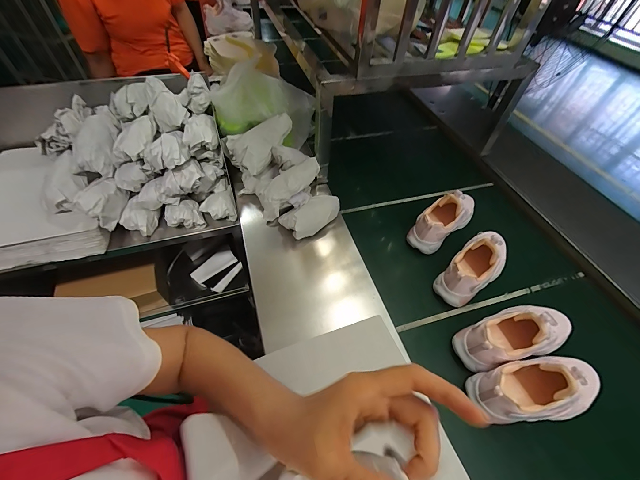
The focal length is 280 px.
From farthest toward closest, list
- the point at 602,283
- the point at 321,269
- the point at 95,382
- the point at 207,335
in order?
the point at 321,269 > the point at 602,283 > the point at 207,335 > the point at 95,382

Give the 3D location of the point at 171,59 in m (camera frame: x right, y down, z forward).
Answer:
(-0.398, -0.485, 0.753)

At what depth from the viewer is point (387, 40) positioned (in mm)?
621

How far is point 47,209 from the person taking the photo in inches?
24.06

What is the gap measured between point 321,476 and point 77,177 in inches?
31.05

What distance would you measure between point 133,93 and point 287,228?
0.51 metres

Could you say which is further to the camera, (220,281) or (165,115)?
(220,281)

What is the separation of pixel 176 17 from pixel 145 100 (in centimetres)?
103.7

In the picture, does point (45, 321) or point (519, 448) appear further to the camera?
point (519, 448)

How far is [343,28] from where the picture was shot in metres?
0.62

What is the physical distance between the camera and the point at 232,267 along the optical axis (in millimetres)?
1003

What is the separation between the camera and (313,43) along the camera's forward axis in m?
1.59

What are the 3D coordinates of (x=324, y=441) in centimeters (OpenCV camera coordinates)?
(0.3, 12.8, 17.9)

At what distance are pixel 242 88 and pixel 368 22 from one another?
0.32 meters

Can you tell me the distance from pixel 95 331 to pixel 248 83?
623mm

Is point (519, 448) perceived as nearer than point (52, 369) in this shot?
No

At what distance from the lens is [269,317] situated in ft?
4.54

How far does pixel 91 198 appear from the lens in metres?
0.59

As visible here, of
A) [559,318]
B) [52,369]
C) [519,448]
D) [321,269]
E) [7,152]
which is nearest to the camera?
[52,369]

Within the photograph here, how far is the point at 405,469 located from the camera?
0.17 meters

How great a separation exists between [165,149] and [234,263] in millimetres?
485

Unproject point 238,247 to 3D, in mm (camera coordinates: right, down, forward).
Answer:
(-304, 29, 1052)

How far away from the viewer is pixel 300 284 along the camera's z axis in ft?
4.48
